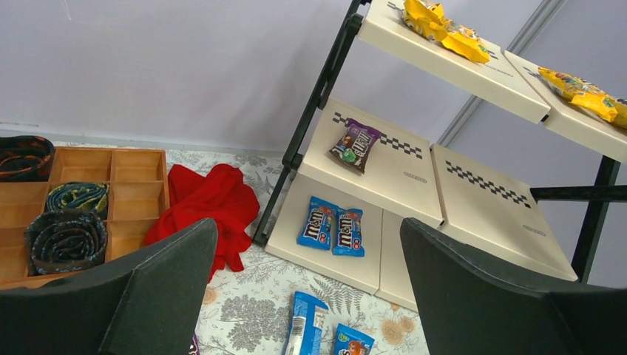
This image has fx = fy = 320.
> If the robot picked up the yellow candy bag at (584,95), would it need to carry it left or right to reach the blue candy bag at (310,307)?
left
> Would going 6 centimetres forward leave the gripper's fingertips short of the blue candy bag at (310,307)?
yes
> Which way does the yellow candy bag at (584,95) have to go in the picture to reach the blue candy bag at (310,307)? Up or down?
down
> would the gripper's fingertips end up beyond the yellow candy bag at (584,95) after going 19 centimetres forward?
no
